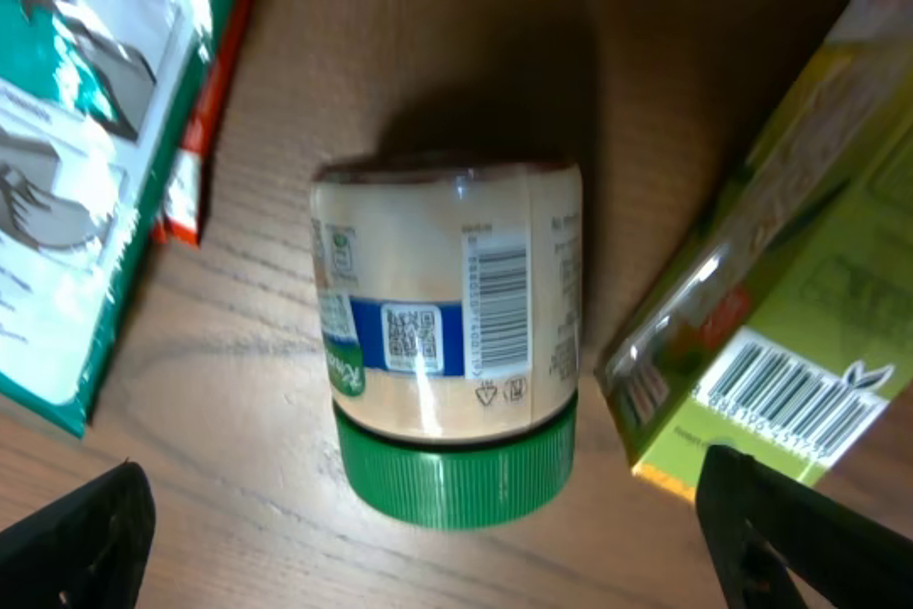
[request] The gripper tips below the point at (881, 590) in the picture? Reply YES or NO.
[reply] NO.
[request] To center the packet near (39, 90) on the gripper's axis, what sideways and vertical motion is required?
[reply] 99 millimeters to the left; 62 millimeters up.
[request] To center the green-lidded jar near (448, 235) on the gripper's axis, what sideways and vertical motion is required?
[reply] 7 millimeters to the right; 39 millimeters up.
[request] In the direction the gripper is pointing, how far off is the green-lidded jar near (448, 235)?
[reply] Approx. 30 millimeters.
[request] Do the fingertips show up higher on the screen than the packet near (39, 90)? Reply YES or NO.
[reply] NO.
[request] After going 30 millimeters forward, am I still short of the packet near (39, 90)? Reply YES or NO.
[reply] YES.
